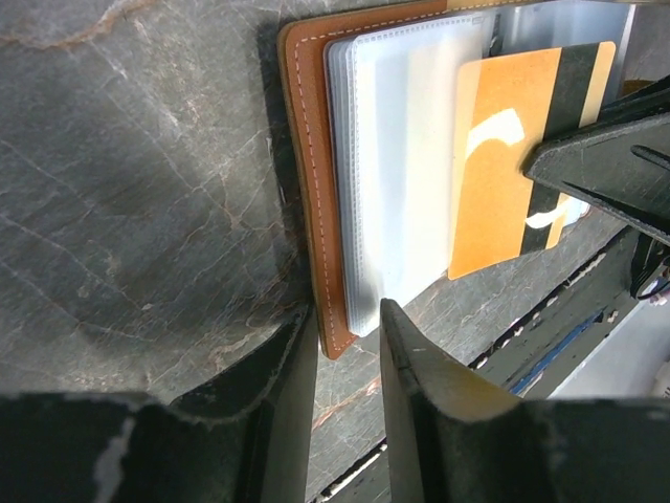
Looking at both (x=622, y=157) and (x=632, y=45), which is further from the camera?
(x=632, y=45)

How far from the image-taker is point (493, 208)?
169mm

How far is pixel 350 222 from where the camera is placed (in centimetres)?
12.9

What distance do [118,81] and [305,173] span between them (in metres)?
0.05

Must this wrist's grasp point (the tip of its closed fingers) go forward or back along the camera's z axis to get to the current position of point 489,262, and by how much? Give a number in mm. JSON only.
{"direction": "forward", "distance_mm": 37}

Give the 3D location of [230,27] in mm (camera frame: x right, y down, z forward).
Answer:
(-23, -49, 100)

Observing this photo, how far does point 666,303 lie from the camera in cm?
47.6

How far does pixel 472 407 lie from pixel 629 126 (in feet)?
0.43

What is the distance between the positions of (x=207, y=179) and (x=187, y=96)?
0.065 ft

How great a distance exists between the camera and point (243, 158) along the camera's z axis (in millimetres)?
115

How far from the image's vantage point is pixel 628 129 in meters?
0.15

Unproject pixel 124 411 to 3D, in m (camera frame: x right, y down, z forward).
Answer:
(-0.015, 0.012, 0.033)

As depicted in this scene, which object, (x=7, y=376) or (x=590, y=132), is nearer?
(x=7, y=376)

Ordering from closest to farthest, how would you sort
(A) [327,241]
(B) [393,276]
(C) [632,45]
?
(A) [327,241] → (B) [393,276] → (C) [632,45]

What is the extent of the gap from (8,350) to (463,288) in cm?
16.8

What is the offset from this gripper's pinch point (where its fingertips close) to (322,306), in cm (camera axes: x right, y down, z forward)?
(-0.8, -0.2, -0.4)

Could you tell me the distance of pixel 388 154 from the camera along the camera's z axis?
0.409 ft

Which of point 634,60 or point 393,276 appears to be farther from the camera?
point 634,60

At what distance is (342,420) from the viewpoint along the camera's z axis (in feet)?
0.63

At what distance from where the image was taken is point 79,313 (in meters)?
0.11

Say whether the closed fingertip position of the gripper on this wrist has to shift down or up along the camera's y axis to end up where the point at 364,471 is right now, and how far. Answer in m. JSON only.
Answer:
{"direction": "down", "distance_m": 0.091}

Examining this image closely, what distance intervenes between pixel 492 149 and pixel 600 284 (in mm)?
226

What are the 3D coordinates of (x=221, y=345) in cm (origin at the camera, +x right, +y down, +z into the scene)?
(-3.4, 2.8, 13.6)

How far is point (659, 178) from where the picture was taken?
160mm

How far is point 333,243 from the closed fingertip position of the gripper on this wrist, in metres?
0.03

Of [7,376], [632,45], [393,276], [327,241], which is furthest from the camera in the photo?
[632,45]

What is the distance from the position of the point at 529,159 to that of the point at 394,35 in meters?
0.08
